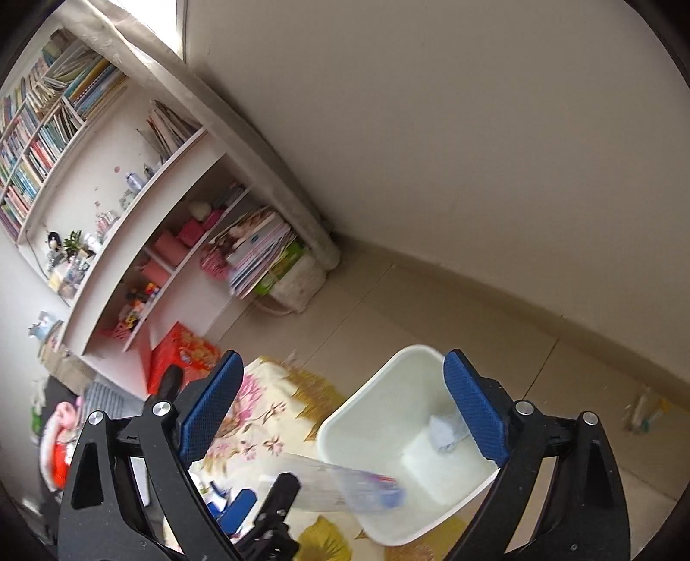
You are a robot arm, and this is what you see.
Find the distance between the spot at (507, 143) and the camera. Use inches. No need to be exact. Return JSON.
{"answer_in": 10}
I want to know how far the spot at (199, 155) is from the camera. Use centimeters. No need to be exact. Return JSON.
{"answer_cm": 69}
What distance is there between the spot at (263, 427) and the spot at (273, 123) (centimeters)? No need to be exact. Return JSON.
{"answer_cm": 78}
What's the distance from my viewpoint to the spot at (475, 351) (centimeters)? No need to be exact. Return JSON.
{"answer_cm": 55}
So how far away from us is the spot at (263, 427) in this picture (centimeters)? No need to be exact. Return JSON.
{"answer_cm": 42}
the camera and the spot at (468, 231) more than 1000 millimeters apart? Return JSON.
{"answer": false}
